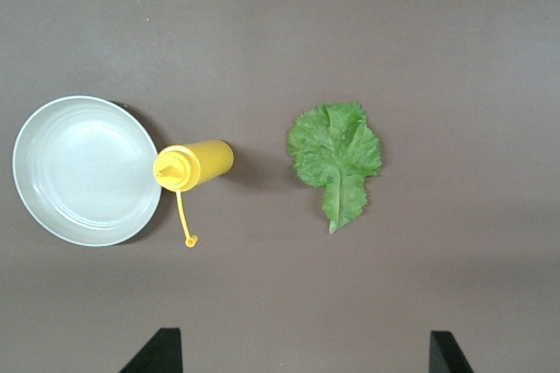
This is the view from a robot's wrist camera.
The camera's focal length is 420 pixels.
Prompt: Which edge of the image, right or left, should be trimmed inward to remove the yellow squeeze bottle located at x=183, y=167 while keeping the green lettuce leaf?
Response: left

Prompt: With the origin at the green lettuce leaf and x increasing to the right in the image, is the yellow squeeze bottle located at x=183, y=167's x coordinate negative or positive?
Response: negative

